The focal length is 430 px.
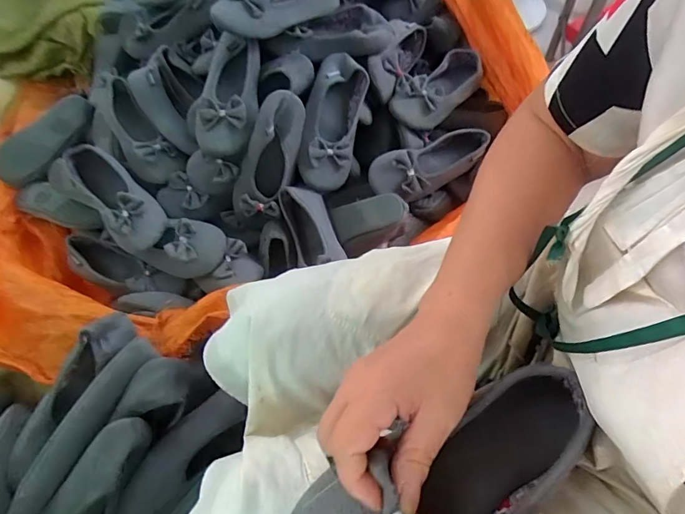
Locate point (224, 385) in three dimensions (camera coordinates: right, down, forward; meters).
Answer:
(-0.122, 0.133, 0.447)

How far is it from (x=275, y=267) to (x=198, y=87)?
43.3cm

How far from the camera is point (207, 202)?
2.569 ft

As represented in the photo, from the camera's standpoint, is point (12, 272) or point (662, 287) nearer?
point (662, 287)

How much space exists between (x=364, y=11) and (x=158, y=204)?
51.0cm

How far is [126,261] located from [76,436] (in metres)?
0.357

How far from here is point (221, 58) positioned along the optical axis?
772 mm

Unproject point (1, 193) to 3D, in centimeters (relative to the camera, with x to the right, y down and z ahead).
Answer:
(-74.8, -14.0, 94.9)

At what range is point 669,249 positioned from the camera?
0.711 feet

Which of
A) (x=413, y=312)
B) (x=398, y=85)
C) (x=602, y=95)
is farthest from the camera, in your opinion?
(x=398, y=85)

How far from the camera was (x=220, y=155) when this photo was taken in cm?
73.2

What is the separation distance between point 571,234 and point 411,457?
16.8cm

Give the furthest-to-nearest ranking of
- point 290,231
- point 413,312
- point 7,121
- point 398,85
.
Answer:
point 7,121 > point 398,85 > point 290,231 > point 413,312

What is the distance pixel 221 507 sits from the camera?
1.067ft

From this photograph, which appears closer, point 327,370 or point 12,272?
point 327,370

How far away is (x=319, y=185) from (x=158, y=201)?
0.290 meters

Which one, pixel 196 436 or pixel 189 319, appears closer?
pixel 196 436

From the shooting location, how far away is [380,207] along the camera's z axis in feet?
2.352

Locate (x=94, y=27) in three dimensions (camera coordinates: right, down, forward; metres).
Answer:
(-0.633, -0.585, 1.104)

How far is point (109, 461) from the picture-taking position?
48.5 centimetres

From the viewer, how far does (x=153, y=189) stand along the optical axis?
2.558ft

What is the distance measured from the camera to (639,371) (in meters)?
0.234

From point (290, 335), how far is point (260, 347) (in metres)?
0.028
